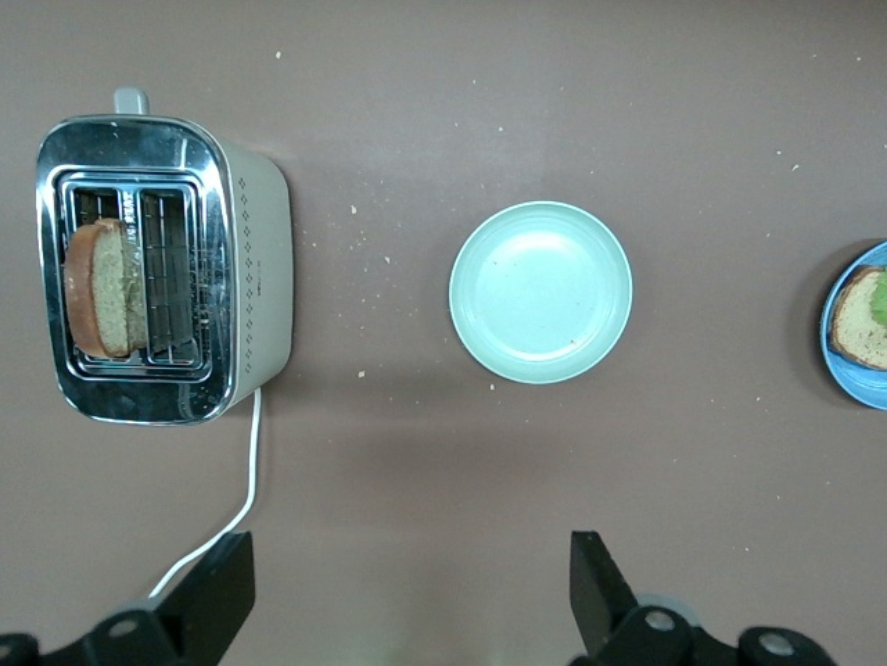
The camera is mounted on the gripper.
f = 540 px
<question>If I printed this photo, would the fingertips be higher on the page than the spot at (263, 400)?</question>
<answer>No.</answer>
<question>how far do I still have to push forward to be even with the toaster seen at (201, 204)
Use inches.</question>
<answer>10.4in.</answer>
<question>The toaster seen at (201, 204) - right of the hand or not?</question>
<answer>No.</answer>
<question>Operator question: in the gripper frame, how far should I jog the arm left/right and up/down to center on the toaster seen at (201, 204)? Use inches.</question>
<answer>7.1in to the left, 5.6in up.</answer>
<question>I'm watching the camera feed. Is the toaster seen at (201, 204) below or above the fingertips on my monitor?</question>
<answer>Above.</answer>
